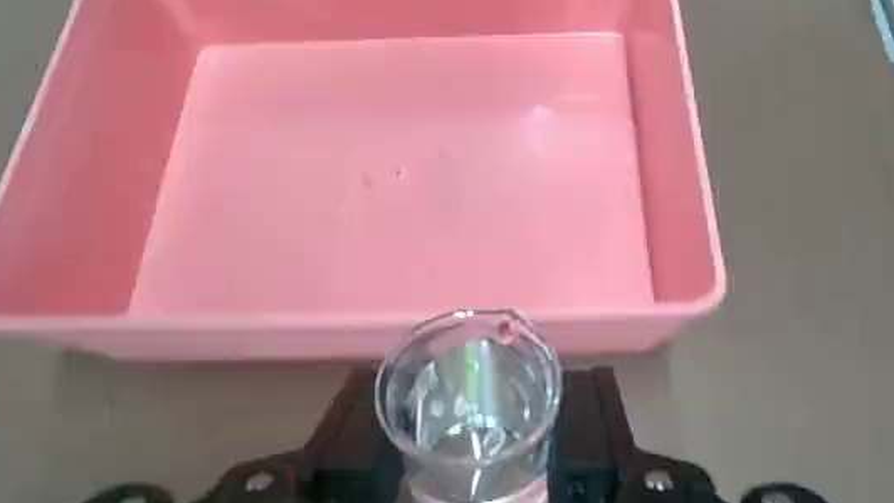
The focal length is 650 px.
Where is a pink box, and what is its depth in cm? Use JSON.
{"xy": [367, 328], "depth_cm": 27.4}
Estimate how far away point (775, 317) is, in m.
0.36
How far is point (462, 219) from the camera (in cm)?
38.9
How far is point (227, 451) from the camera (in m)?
0.34
